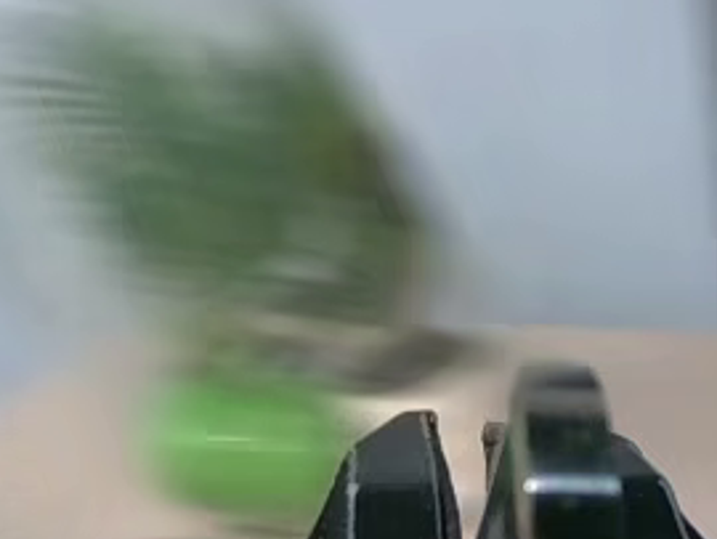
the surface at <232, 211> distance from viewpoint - 46.0 centimetres
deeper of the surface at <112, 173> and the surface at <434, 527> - the surface at <112, 173>
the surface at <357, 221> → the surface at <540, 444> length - 38.5 centimetres
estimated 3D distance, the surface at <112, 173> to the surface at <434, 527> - 43.8 centimetres
